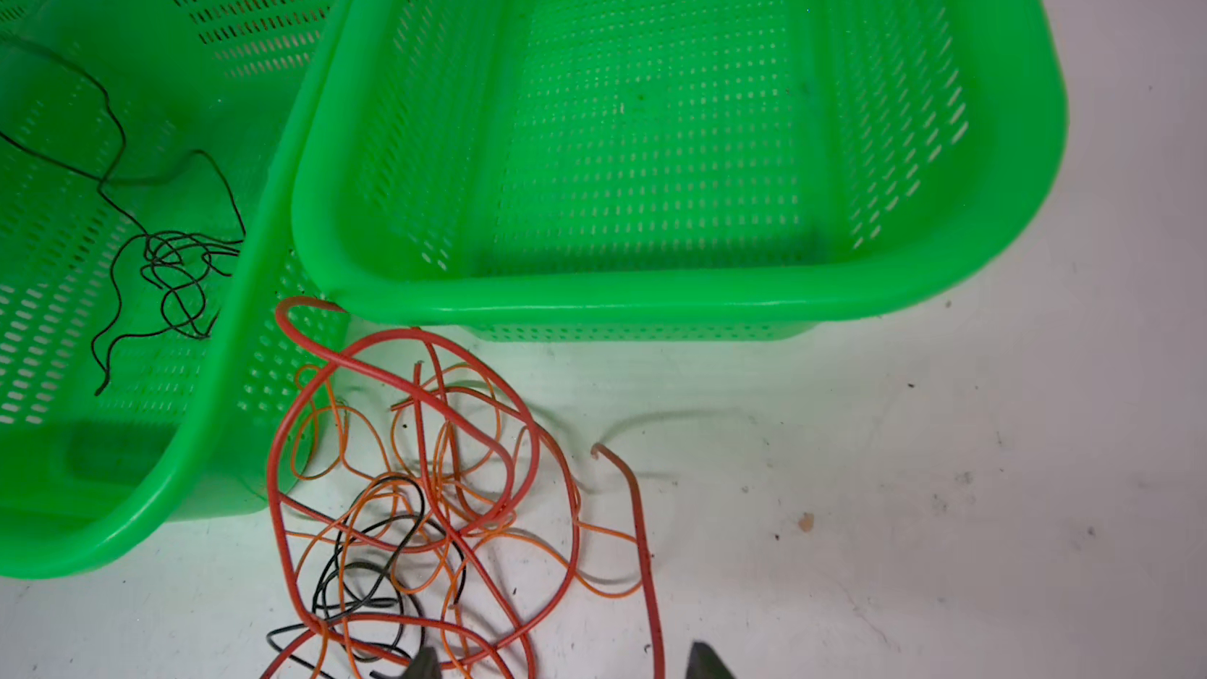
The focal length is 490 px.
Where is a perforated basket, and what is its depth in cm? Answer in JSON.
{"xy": [613, 149], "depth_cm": 29.2}
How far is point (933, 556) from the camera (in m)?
0.191
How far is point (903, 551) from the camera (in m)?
0.194
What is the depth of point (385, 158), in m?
0.237
